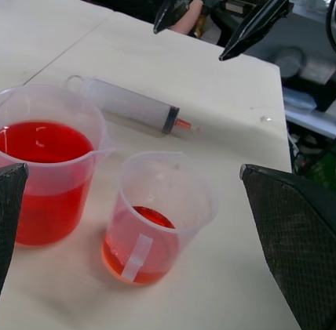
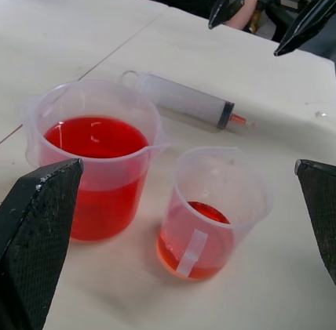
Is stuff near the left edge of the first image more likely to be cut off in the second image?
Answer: No
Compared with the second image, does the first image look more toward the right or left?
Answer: Right
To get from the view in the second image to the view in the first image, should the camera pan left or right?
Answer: Right
